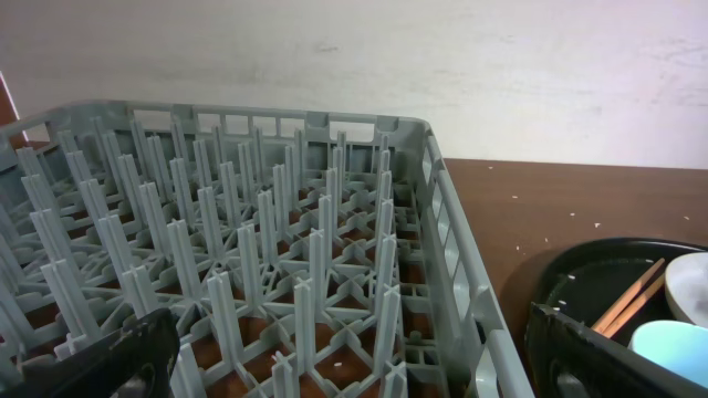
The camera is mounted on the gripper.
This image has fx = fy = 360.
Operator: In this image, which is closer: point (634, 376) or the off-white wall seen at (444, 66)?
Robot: Point (634, 376)
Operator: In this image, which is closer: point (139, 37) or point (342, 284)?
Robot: Point (342, 284)
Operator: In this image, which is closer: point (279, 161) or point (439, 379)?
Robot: Point (439, 379)
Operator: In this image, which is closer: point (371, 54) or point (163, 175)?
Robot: Point (163, 175)
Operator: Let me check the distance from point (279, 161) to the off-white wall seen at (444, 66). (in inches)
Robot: Roughly 11.6 inches
